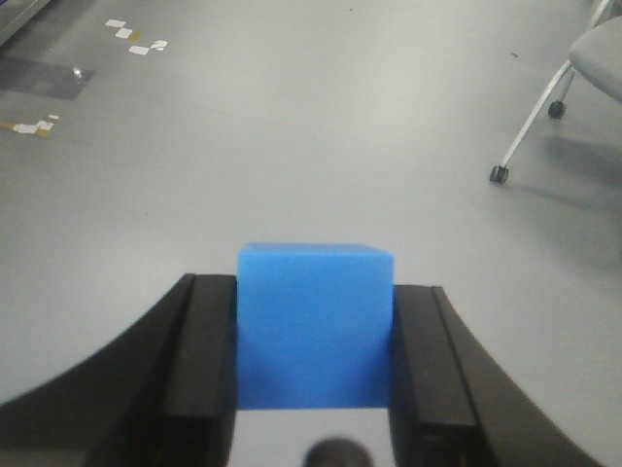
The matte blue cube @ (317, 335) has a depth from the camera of 4.8 inches.
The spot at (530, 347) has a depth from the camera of 46.4 inches.
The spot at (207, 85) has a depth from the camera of 65.8 inches.
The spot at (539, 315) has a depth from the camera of 48.7 inches.
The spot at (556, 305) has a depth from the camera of 49.8 inches.
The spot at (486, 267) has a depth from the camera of 51.8 inches.
